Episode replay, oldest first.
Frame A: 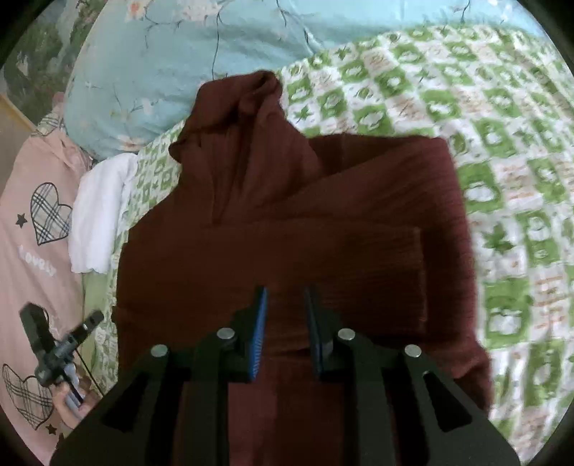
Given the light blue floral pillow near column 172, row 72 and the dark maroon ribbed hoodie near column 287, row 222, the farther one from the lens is the light blue floral pillow.
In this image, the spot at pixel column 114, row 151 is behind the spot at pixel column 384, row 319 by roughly 360 millimetres.
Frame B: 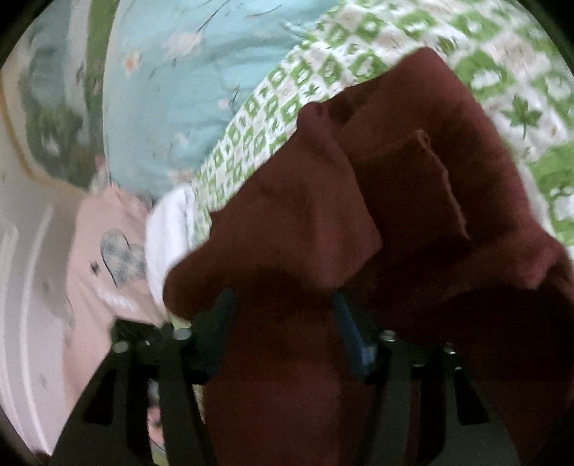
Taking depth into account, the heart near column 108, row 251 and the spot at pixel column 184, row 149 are 448 millimetres apart.
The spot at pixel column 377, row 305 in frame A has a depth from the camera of 117 millimetres.
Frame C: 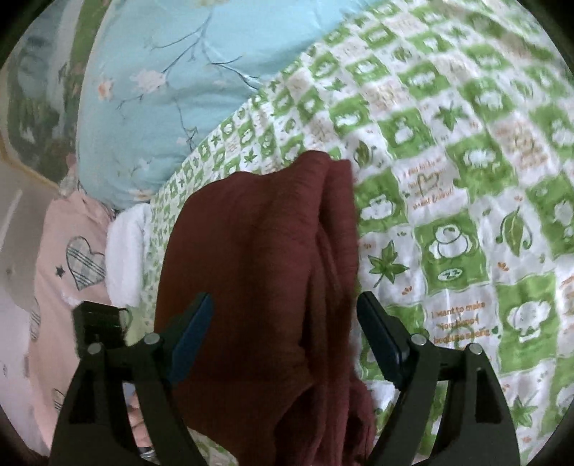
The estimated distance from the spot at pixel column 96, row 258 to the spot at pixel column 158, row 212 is 396 millimetres.
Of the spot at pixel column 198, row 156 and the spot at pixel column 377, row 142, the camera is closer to the spot at pixel column 377, row 142.
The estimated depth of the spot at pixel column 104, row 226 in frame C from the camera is 670 millimetres.
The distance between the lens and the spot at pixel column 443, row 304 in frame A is 93 millimetres.
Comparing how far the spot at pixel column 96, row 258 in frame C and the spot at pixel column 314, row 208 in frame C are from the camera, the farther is the spot at pixel column 96, row 258 in frame C.
